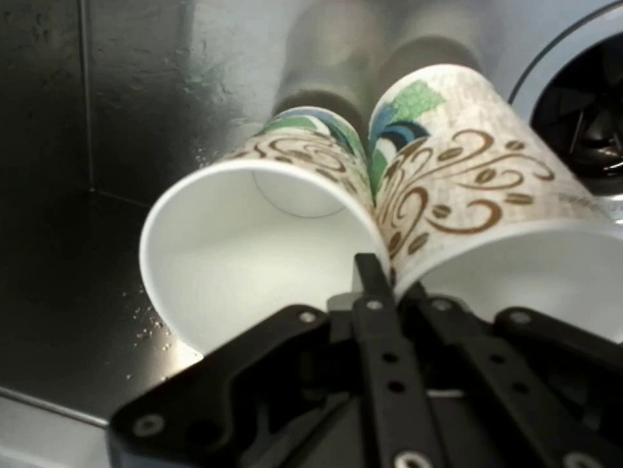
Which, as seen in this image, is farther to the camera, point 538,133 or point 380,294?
point 538,133

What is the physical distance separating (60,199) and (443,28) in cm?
23.5

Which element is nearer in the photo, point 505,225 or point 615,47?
point 505,225

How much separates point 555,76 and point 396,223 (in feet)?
0.450

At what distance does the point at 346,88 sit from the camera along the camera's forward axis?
9.98 inches

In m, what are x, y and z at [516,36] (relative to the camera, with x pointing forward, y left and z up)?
(0.228, -0.096, 0.093)

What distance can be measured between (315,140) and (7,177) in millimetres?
155

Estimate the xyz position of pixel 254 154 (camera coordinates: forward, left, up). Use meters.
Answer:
(0.165, 0.020, 0.028)

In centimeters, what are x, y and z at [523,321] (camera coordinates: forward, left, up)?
(12.0, -5.2, -2.2)

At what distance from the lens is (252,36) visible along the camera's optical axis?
0.803ft

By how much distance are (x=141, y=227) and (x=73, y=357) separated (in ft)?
0.344

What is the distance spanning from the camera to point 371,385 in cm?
8.9

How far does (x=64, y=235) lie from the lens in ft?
0.909

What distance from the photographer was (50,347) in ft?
0.722

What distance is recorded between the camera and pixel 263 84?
25.8 cm

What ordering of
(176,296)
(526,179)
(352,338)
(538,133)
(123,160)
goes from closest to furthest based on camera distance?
(352,338), (526,179), (176,296), (538,133), (123,160)

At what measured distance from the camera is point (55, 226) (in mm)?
277

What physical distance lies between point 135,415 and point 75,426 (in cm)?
13.5

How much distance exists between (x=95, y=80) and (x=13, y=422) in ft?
0.600

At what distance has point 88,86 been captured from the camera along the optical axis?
0.271m

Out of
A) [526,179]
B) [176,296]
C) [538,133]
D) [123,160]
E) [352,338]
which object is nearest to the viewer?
[352,338]

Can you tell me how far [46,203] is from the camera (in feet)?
0.886

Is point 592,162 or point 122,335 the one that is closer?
point 122,335
